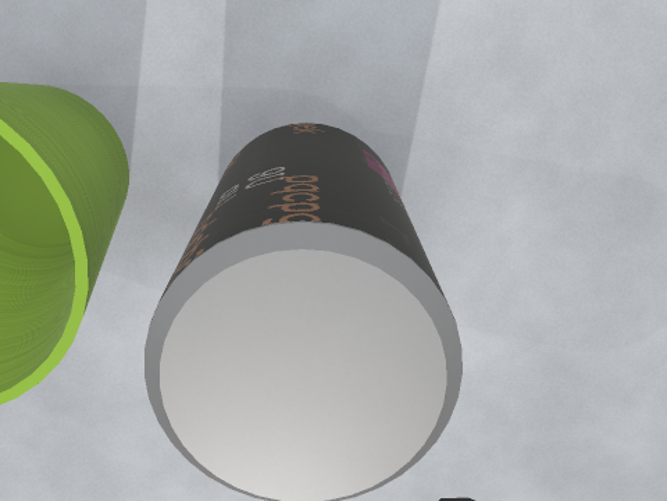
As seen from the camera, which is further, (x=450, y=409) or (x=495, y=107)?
(x=495, y=107)

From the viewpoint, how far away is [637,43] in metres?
0.239

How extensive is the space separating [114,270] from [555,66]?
0.573ft

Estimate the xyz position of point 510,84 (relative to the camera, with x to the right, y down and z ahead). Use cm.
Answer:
(6.1, -5.7, 24.2)

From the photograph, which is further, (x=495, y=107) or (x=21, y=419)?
(x=21, y=419)

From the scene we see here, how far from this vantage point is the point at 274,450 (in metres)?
0.146

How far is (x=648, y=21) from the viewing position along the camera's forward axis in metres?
0.236

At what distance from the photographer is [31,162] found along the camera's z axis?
15.4 centimetres

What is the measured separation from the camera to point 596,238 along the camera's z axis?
26.2cm

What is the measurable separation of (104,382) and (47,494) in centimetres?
6.2

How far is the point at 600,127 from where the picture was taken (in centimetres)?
24.8

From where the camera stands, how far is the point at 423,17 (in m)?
0.234

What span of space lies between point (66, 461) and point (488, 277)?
189 millimetres

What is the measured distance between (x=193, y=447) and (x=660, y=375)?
21.2 centimetres

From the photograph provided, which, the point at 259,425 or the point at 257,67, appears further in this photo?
the point at 257,67

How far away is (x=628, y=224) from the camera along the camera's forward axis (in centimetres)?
26.1

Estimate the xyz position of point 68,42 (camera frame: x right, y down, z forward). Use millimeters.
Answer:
(-89, -70, 233)

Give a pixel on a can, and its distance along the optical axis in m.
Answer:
(303, 327), 0.136 m
